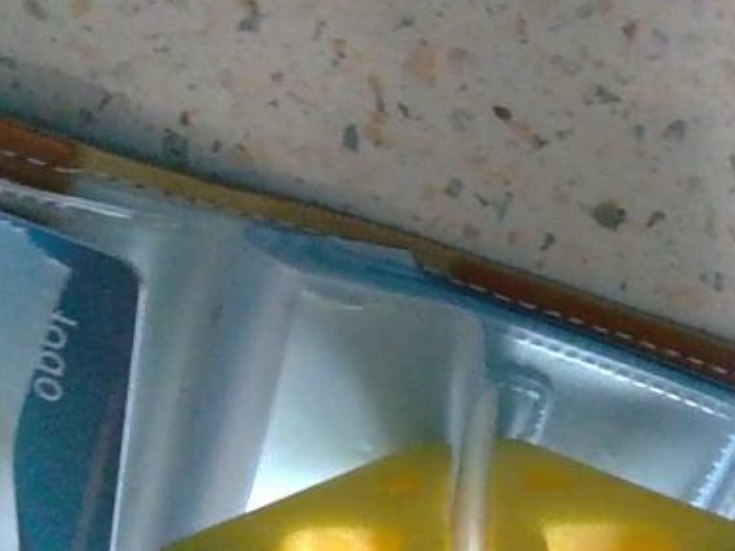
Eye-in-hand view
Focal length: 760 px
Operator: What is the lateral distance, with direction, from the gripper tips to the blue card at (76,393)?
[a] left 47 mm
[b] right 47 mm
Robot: a
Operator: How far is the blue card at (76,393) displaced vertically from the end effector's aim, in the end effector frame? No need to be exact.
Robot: up 11 mm
